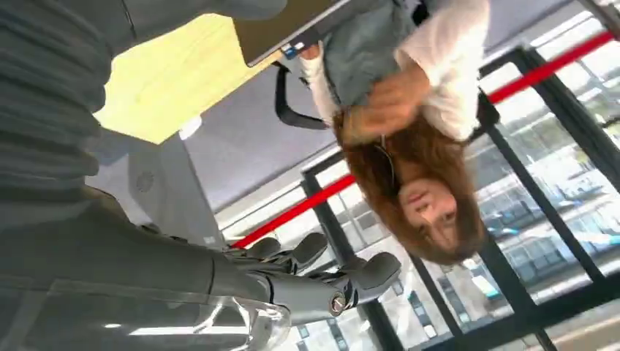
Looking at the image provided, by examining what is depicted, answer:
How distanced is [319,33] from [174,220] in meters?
0.973

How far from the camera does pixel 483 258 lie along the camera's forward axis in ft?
9.984

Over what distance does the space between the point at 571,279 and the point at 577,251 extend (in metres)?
0.252

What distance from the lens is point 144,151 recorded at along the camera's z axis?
1.374 m

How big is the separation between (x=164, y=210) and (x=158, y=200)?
57 mm

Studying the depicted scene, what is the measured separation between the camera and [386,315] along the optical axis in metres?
3.318

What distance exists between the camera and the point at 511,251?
297.7 centimetres

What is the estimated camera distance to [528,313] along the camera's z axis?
9.171ft

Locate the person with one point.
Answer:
[395,96]

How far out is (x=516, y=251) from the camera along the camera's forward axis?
2.962 metres

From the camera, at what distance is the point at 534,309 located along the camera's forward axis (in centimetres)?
278.1

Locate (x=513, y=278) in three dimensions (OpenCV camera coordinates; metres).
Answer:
(1.884, 0.934, 2.905)

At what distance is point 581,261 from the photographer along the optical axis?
108.57 inches

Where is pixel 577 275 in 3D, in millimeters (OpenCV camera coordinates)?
(2346, 857, 2745)
